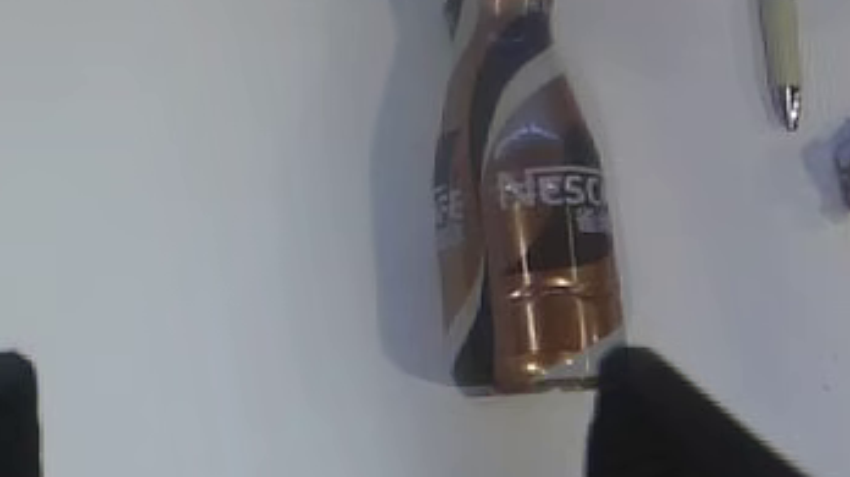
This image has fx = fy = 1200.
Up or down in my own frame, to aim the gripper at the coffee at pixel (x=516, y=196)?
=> Down.
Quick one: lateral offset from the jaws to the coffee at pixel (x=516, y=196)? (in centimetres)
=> 6.7 cm right.
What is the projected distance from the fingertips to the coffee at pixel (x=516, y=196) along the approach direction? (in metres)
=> 0.249 m.
